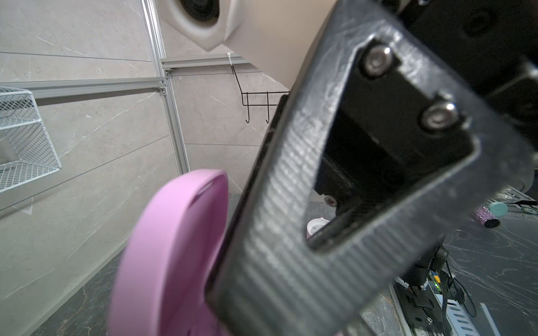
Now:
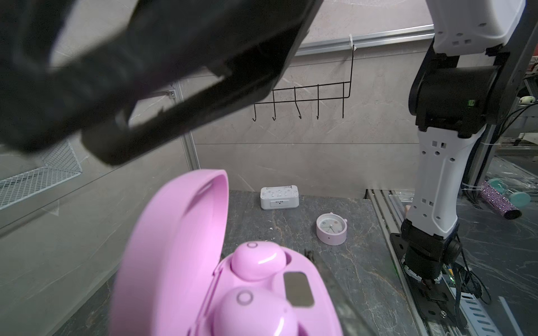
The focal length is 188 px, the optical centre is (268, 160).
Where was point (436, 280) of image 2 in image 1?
[422, 287]
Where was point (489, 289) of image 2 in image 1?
[471, 295]
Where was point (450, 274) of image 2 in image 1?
[435, 281]
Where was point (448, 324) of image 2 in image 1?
[433, 331]
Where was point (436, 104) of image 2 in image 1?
moved
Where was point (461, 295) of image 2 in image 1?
[447, 302]
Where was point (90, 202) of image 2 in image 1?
[69, 200]
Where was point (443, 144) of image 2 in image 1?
moved
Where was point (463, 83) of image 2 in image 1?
moved
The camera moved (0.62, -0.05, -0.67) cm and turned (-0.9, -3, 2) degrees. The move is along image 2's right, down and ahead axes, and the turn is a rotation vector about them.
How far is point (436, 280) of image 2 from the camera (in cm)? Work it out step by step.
Match in image 1: (422, 287)
Lens distortion: small, but non-square pixels can throw off triangulation
Estimated depth ≈ 39.2 cm
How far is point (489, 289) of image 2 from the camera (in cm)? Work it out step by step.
Match in image 1: (471, 295)
Lens distortion: small, but non-square pixels can throw off triangulation
Estimated depth ≈ 38.5 cm
